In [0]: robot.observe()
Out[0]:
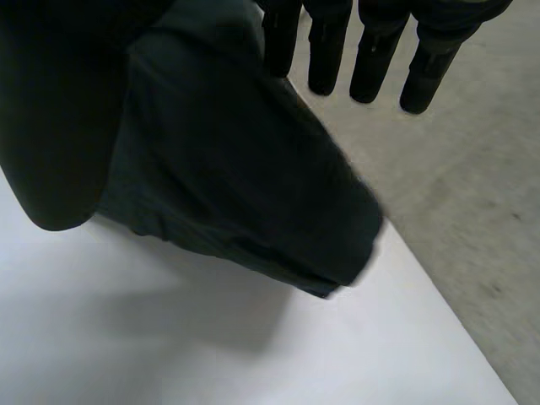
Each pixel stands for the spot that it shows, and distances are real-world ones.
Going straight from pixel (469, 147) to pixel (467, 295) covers 10 inches.
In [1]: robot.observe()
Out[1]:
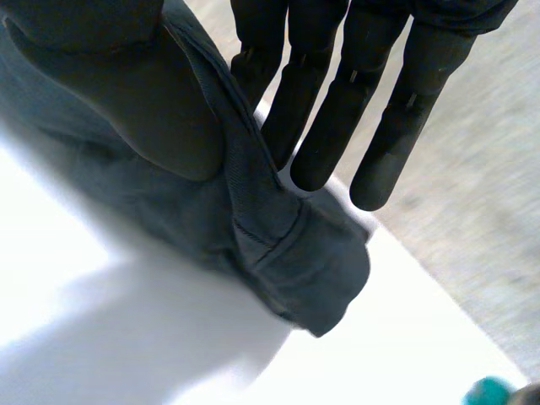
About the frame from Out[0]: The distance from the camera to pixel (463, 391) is 15 inches.
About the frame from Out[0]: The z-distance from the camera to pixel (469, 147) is 23 inches.
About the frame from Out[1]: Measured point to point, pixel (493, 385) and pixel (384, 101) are 18 inches apart.
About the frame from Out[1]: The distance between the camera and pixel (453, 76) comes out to 22 inches.
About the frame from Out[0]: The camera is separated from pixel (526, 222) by 20 inches.
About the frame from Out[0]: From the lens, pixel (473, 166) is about 22 inches away.
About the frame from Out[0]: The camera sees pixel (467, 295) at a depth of 21 inches.
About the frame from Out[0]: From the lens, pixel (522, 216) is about 20 inches away.
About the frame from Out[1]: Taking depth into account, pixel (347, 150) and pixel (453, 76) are 8 inches apart.
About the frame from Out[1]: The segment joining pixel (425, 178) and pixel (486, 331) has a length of 11 inches.
